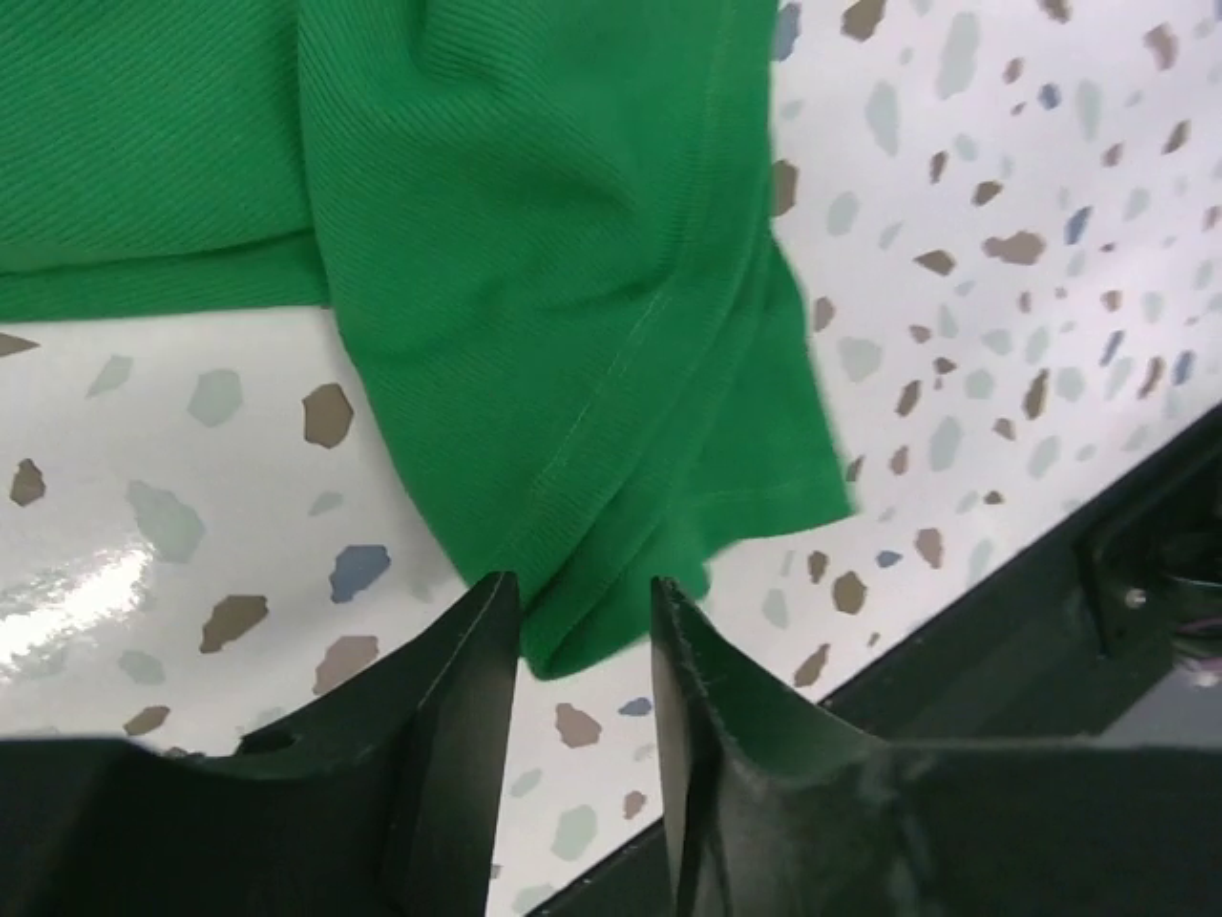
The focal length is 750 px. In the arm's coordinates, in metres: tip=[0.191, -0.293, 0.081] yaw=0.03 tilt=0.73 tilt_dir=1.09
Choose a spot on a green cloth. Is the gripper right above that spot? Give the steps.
Green cloth: at (520, 190)
Spot straight below the gripper: (522, 530)
Offset right in the image: about -0.004 m
Offset up in the image: about 0.078 m
Image right, in the arm's axes = (cos(yaw), sin(yaw)) = (cos(0.03), sin(0.03)) = (1.000, 0.030)
Image up, in the arm's axes = (-sin(yaw), cos(yaw)) = (-0.030, 1.000)
Move = offset right * image right + offset up * image up = -0.004 * (1.000, 0.030) + 0.078 * (-0.030, 1.000) = (-0.006, 0.078) m
New position = tip + move = (0.191, -0.293) + (-0.006, 0.078) = (0.185, -0.215) m
Distance to move = sqrt((-0.006)^2 + 0.078^2) = 0.078 m
Lined up (within 0.02 m)? 0.078 >= 0.02, so no
